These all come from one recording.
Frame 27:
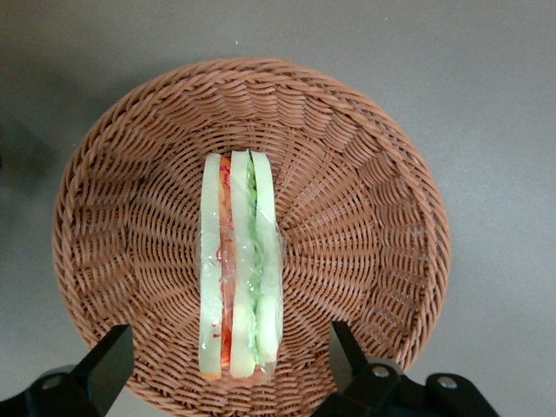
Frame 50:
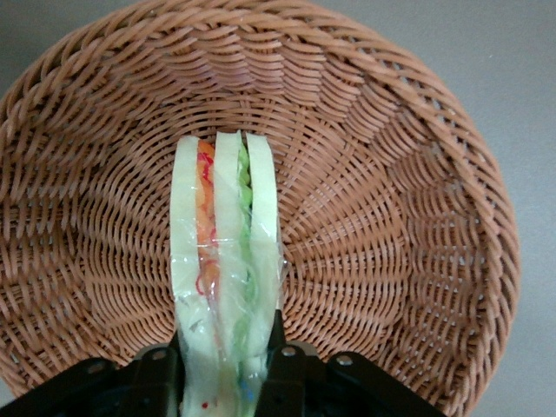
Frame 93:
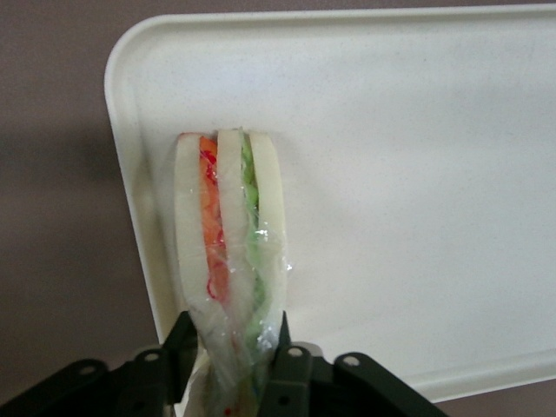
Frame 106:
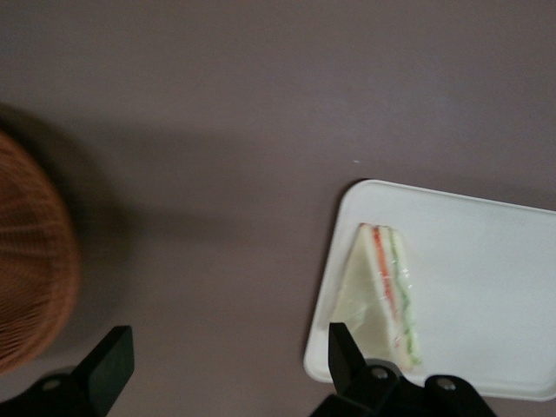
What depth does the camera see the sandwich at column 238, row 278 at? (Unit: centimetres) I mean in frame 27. 19.9
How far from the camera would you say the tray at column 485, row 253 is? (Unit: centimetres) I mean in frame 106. 40.9
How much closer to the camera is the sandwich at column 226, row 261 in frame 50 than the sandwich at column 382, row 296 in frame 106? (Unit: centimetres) 27.1
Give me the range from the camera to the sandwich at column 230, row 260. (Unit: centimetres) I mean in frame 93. 12.9
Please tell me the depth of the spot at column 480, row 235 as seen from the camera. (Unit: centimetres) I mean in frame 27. 28.7
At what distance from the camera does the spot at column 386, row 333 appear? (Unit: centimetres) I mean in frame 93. 24.1
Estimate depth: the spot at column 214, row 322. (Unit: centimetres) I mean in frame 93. 12.3
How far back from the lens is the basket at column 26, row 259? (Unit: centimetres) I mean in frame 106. 35.4
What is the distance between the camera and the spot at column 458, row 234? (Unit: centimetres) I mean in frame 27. 28.8
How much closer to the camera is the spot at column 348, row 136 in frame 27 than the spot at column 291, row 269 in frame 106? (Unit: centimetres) 15.5
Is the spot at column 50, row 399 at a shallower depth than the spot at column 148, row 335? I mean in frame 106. yes
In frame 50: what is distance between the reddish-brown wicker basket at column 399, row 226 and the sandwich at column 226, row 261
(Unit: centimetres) 11.6
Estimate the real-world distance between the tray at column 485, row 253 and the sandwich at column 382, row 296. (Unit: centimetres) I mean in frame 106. 13.7
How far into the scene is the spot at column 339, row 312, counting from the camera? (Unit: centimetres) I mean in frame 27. 29.4
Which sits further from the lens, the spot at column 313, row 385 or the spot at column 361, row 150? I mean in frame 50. spot at column 361, row 150
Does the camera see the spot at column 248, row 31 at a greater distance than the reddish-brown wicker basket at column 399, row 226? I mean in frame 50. no
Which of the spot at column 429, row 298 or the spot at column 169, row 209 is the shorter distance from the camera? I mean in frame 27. spot at column 429, row 298
